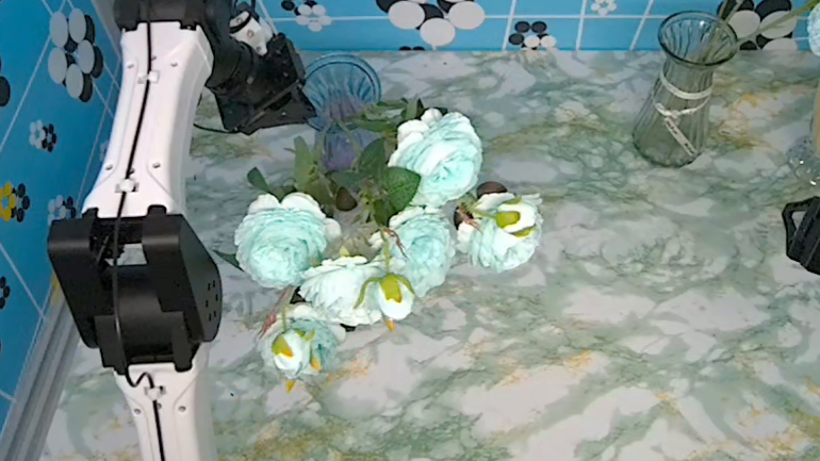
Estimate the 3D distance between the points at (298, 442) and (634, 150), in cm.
58.7
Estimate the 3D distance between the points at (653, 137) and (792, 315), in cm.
29.2
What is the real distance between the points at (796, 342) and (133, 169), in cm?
77.1
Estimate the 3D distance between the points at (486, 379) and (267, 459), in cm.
25.6
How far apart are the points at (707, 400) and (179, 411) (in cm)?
58.5
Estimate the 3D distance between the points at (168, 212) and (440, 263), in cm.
20.5
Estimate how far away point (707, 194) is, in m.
1.08
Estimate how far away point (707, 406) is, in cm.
90.0
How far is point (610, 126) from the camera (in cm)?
115.9
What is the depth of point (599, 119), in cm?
116.7
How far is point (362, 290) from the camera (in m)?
0.54
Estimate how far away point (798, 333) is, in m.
0.94
